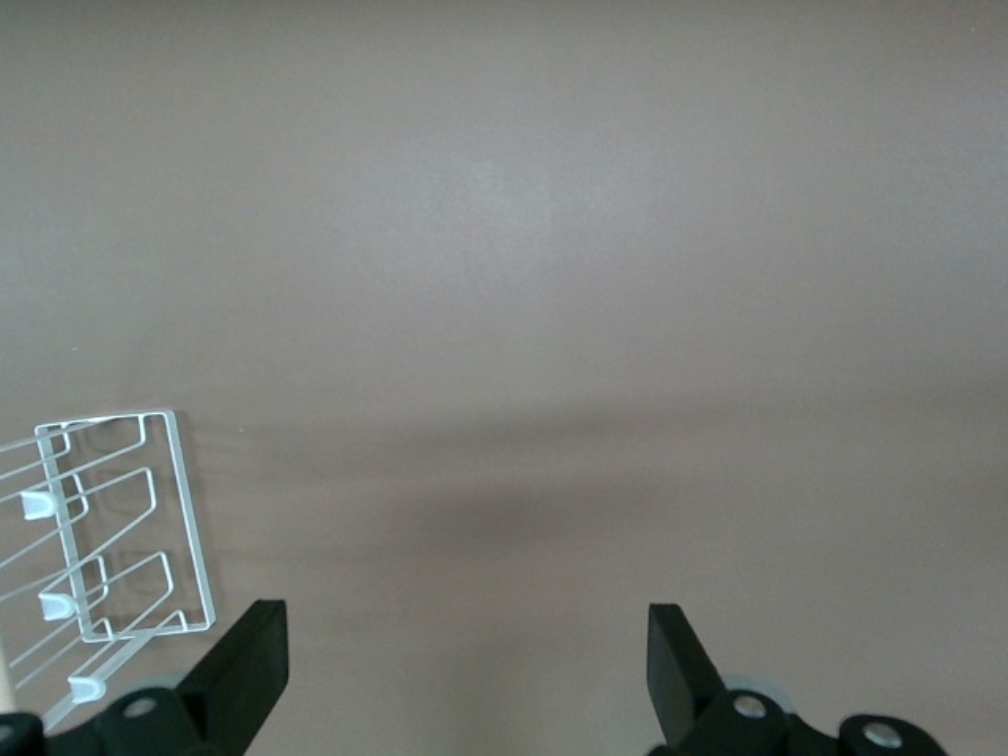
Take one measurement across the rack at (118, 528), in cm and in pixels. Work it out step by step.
Physical size ≈ 24.0 cm
Edges: (69, 419), (118, 668)
Size in the image = √((118 − 69)² + (668 − 419)²) = 254 px
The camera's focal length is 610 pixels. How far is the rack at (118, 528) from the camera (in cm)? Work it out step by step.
Depth = focal length × physical size / size in the image = 610 × 24.0 / 254 = 57.6 cm
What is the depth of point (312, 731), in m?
0.642
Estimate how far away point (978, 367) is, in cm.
56.0
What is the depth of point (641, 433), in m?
0.578
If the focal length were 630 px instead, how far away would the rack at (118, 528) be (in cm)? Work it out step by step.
Depth = focal length × physical size / size in the image = 630 × 24.0 / 254 = 59.5 cm
